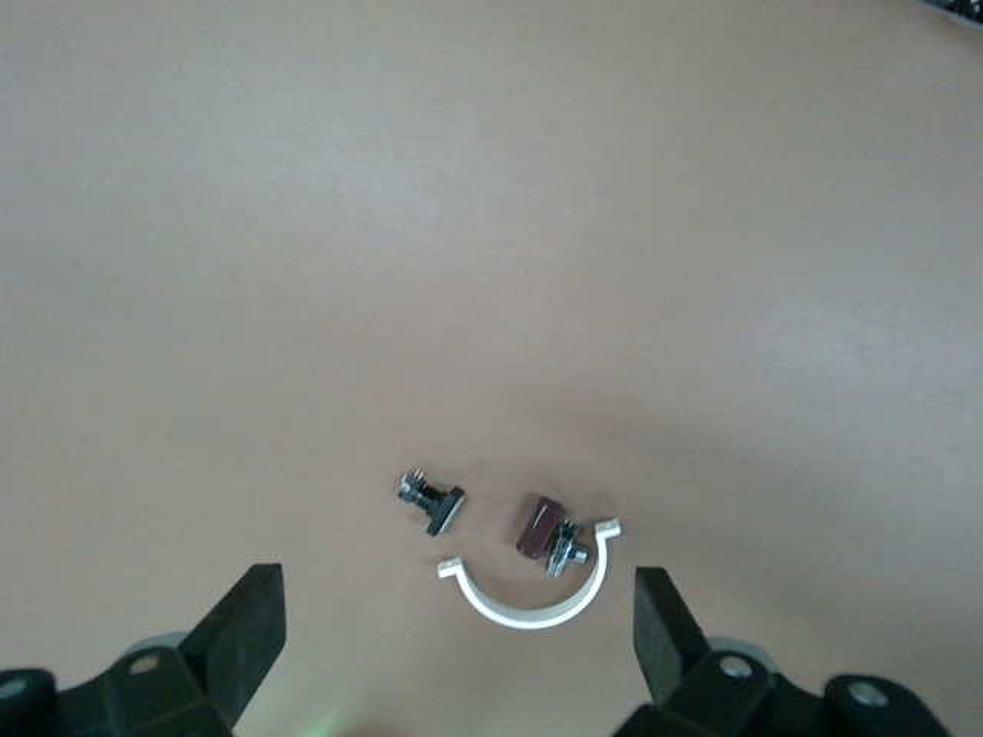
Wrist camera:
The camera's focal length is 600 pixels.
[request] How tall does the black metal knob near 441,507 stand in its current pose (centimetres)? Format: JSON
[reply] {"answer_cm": 2.4}
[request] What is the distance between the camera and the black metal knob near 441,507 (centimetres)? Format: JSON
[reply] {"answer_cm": 62.5}
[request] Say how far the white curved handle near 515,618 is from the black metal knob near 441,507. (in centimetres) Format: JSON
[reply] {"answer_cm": 14.8}
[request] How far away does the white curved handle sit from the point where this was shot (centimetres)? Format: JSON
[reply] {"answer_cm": 64.3}
